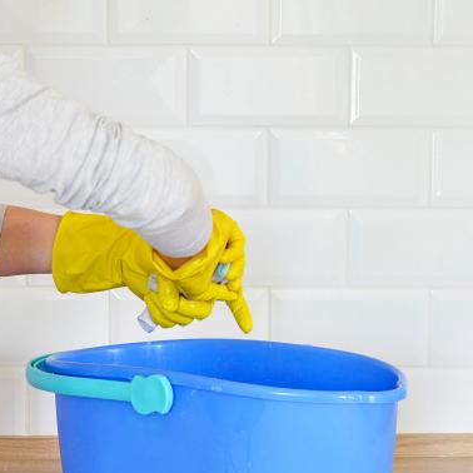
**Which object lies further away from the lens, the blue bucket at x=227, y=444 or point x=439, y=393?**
point x=439, y=393

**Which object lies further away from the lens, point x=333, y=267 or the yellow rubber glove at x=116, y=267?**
point x=333, y=267

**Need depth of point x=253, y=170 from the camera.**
206.7 centimeters

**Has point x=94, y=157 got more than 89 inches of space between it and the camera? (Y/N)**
N

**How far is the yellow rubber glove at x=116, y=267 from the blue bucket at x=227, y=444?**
23.5 centimeters

